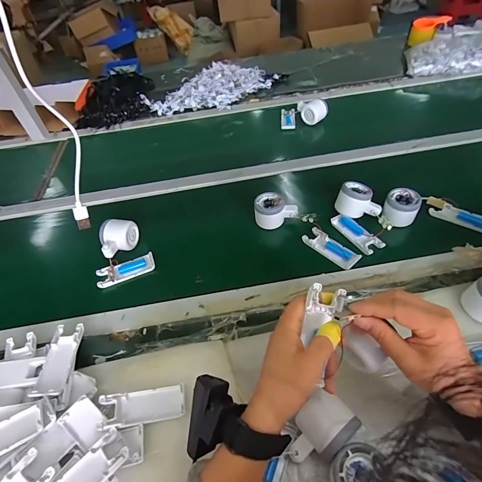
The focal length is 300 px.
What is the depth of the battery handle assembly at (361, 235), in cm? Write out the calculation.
Edge pixels: (331, 218), (373, 253)
Real span ~ 10.4 cm
Span in pixels = sqrt((373 - 331)**2 + (253 - 218)**2) = 55 px
Depth = focal length * real span / span in pixels = 300 * 10.4 / 55 = 56.7 cm
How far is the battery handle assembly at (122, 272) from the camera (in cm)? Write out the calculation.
Edge pixels: (96, 283), (154, 262)
Real span ~ 11.5 cm
Span in pixels = sqrt((154 - 96)**2 + (283 - 262)**2) = 62 px
Depth = focal length * real span / span in pixels = 300 * 11.5 / 62 = 55.6 cm
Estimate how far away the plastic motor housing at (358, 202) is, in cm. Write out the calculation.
Edge pixels: (334, 207), (381, 207)
Real span ~ 9.3 cm
Span in pixels = 381 - 334 = 47 px
Depth = focal length * real span / span in pixels = 300 * 9.3 / 47 = 59.4 cm
